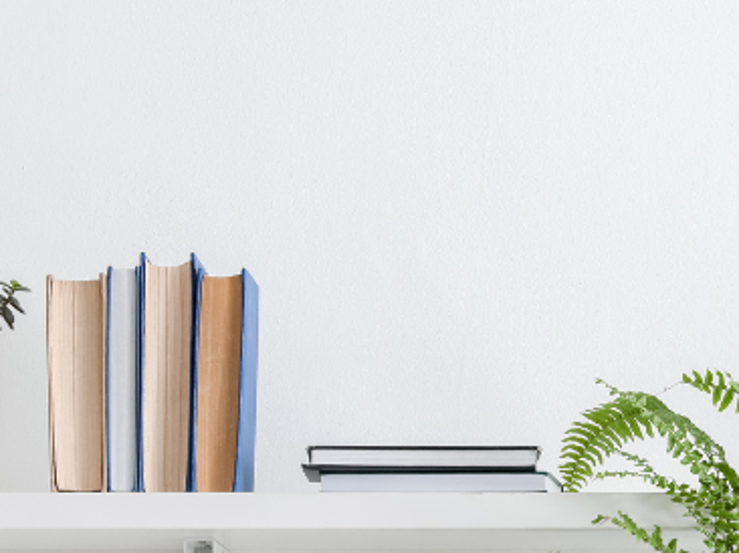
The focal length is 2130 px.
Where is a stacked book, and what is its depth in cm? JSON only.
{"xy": [427, 469], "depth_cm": 178.1}
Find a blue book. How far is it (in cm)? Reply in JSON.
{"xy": [194, 374], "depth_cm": 180.0}
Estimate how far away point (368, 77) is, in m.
2.04
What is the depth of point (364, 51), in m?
2.04
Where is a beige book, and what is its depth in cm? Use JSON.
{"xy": [166, 376], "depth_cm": 180.9}
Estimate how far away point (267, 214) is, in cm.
201.5
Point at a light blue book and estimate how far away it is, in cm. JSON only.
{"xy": [122, 380], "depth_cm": 180.8}
